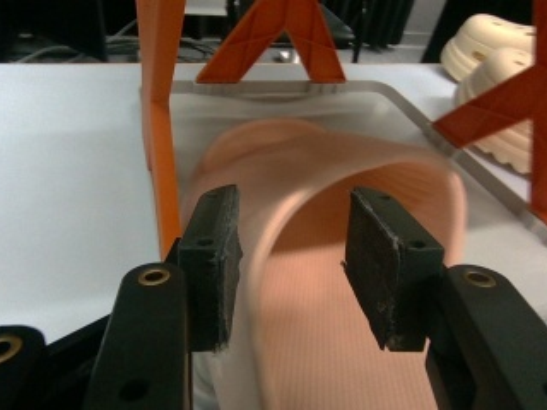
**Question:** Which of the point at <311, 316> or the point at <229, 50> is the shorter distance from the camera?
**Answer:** The point at <311, 316> is in front.

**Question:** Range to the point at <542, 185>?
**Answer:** It's 24 cm away.

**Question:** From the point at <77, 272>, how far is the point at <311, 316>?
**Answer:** Roughly 11 cm.

